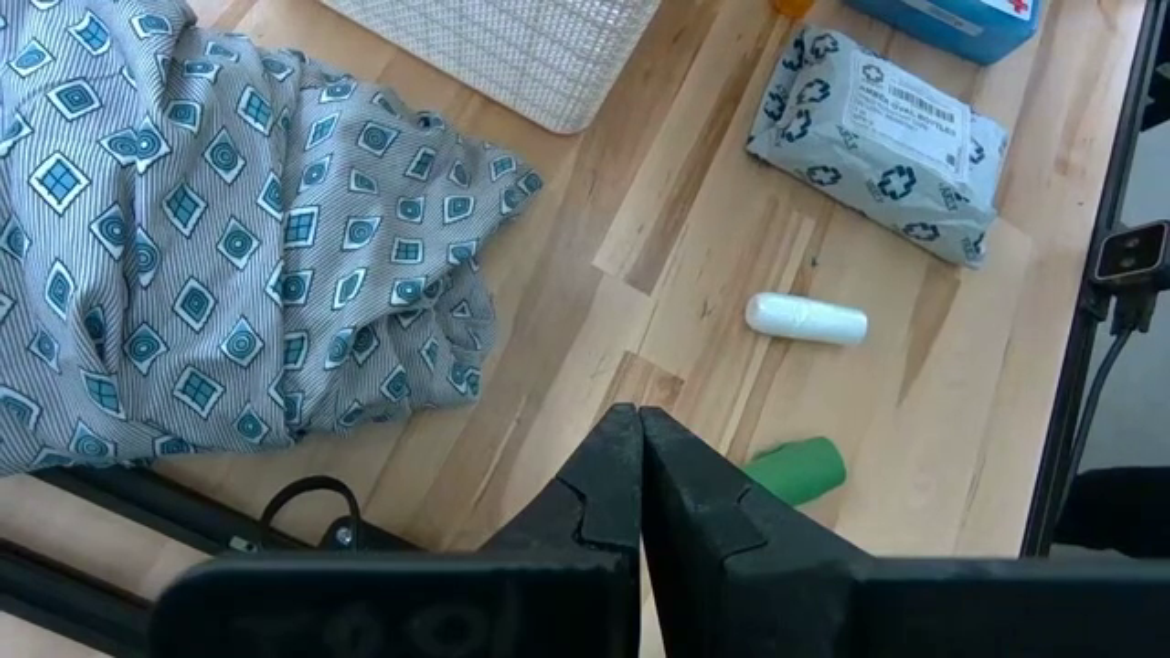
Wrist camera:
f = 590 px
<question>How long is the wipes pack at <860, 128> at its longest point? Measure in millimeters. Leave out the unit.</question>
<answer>176</answer>
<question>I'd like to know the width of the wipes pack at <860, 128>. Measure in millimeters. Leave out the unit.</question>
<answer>107</answer>
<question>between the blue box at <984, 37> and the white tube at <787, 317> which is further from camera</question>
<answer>blue box</answer>
